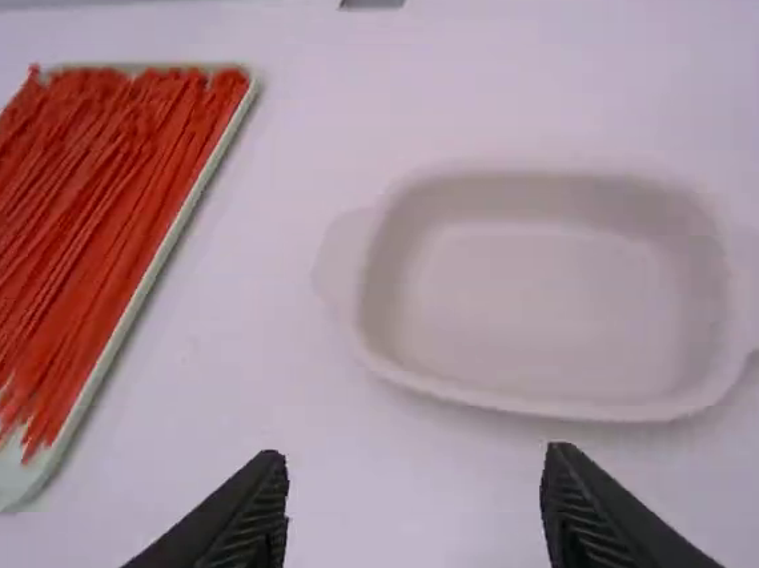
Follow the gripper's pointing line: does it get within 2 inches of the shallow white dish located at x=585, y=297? nope
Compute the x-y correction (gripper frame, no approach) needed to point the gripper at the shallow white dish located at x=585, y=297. 9.6 centimetres right, then 6.4 centimetres down.
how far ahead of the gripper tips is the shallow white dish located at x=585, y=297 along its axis 19.4 centimetres forward.
